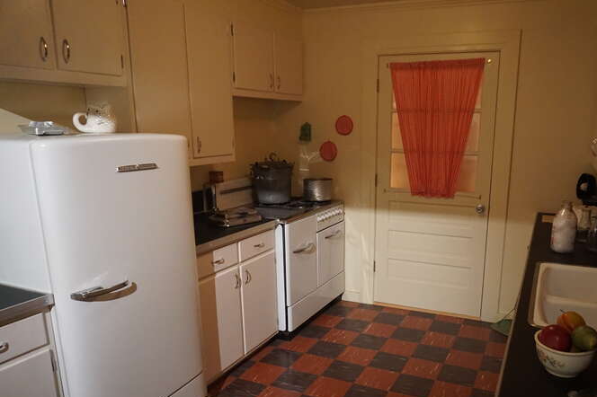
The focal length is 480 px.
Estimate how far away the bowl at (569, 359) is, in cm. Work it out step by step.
Edge pixels: (533, 336), (593, 357)
Real size ≈ 17.0 cm
Size in pixels = √((593 - 533)² + (357 - 336)²) = 64 px
Depth = focal length × real size / size in pixels = 480 × 17.0 / 64 = 127.5 cm
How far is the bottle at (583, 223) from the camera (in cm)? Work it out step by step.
Edge pixels: (581, 205), (584, 242)
Real size ≈ 20.7 cm
Size in pixels = √((584 - 581)² + (242 - 205)²) = 37 px
Depth = focal length × real size / size in pixels = 480 × 20.7 / 37 = 268.5 cm
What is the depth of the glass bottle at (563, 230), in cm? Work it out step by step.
Edge pixels: (567, 202), (561, 253)
Real size ≈ 26.7 cm
Size in pixels = √((567 - 561)² + (253 - 202)²) = 51 px
Depth = focal length × real size / size in pixels = 480 × 26.7 / 51 = 251.3 cm
